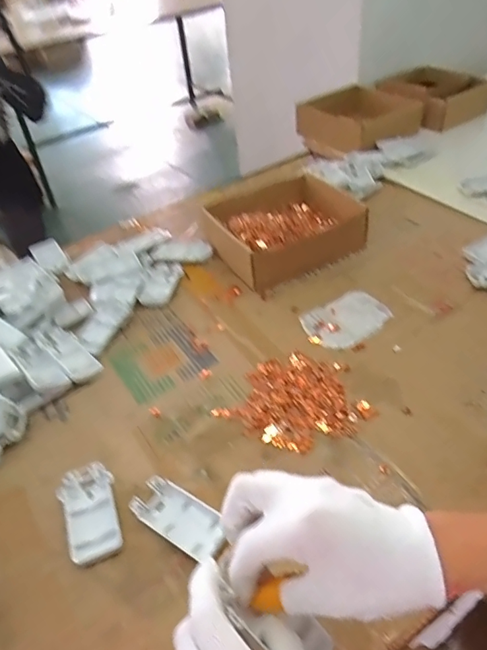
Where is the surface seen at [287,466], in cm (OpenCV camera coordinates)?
(4.6, 14.7, 50.2)

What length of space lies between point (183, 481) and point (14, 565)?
0.169 m

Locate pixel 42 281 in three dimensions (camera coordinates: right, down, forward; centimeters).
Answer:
(-30.0, -6.5, 71.9)

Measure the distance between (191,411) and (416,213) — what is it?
1.663 feet

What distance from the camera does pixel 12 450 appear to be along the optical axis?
54.0 cm

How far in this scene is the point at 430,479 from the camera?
475mm

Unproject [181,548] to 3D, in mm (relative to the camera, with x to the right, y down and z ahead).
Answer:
(-56, 203, 437)

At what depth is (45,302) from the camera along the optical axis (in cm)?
67.2

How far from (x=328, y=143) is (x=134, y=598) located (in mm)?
904

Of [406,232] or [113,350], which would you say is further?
[406,232]

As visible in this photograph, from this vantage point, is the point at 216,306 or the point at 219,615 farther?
the point at 216,306

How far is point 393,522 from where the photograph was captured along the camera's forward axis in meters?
0.289

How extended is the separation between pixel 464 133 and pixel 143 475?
0.903m

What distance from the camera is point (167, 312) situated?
2.238 ft

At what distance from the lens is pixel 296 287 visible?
2.303 feet

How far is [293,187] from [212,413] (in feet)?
1.488

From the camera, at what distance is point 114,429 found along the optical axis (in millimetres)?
549

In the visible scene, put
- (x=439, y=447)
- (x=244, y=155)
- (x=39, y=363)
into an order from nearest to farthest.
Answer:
(x=439, y=447)
(x=39, y=363)
(x=244, y=155)

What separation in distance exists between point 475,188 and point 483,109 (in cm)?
28.7

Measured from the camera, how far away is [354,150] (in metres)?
0.971

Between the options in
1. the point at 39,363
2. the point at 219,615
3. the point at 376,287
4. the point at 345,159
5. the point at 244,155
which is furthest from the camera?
the point at 244,155

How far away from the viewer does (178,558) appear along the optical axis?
1.443ft

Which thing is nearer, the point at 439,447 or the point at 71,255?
the point at 439,447
